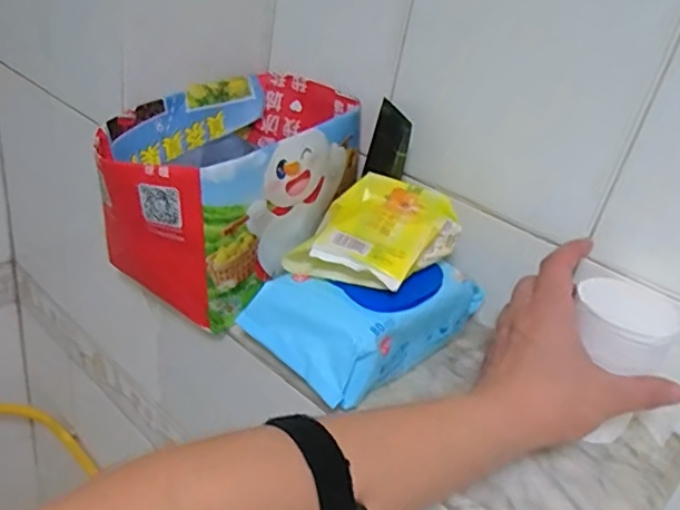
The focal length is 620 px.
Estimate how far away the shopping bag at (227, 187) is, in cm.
57.7
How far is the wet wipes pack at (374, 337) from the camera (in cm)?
49.5
